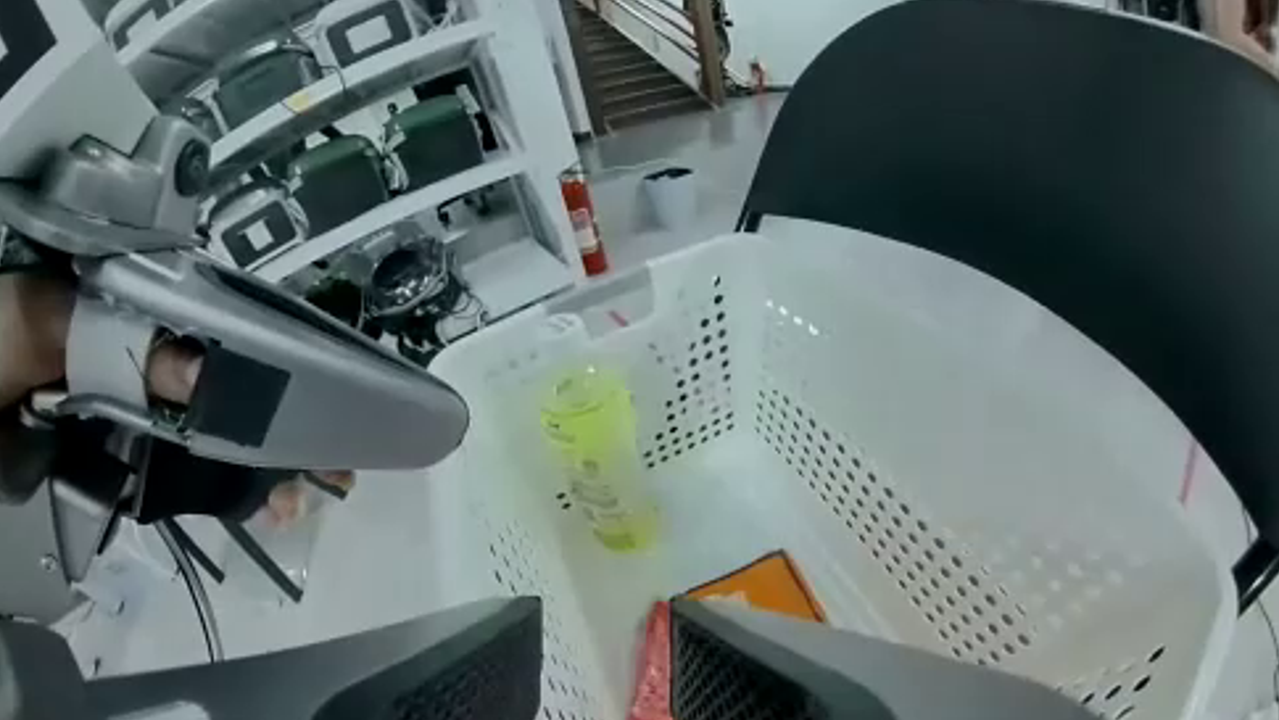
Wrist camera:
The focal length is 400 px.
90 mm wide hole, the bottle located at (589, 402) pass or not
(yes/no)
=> Yes.
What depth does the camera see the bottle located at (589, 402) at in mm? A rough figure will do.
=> It's roughly 230 mm from the lens.
